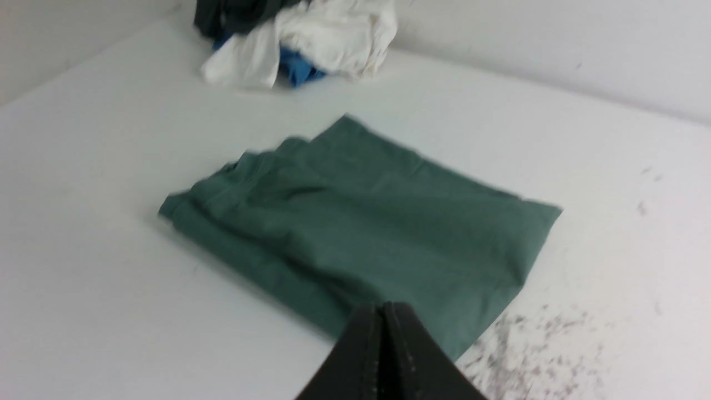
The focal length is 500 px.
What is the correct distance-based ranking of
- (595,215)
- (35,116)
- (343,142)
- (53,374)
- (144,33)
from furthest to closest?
(144,33) → (35,116) → (343,142) → (595,215) → (53,374)

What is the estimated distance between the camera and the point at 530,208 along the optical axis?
509mm

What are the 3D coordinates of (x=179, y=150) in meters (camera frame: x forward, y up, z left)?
(0.678, 0.079, 0.251)

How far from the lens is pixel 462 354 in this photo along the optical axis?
17.44 inches

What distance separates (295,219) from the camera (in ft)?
1.673

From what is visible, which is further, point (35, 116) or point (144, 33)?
point (144, 33)

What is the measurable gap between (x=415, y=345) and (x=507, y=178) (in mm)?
537

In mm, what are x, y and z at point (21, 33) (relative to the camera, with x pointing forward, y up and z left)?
(764, 268, 523)

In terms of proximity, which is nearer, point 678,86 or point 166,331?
point 166,331

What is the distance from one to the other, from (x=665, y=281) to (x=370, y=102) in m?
0.434

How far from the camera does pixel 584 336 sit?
0.453 m

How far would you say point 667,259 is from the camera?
51.3 cm

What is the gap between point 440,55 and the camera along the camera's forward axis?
825 millimetres

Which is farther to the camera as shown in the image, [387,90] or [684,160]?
[387,90]

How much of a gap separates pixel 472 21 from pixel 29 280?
2.198 ft

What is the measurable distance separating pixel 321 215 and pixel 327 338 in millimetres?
128

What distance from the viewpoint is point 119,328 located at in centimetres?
48.1

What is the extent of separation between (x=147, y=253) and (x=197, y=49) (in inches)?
18.37

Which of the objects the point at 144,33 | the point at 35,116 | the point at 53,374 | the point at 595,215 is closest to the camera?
the point at 53,374

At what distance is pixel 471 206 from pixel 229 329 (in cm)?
26.7

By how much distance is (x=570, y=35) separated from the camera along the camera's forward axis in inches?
27.70

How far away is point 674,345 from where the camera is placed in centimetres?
44.5

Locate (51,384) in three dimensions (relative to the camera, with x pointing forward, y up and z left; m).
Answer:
(0.443, -0.154, 0.276)
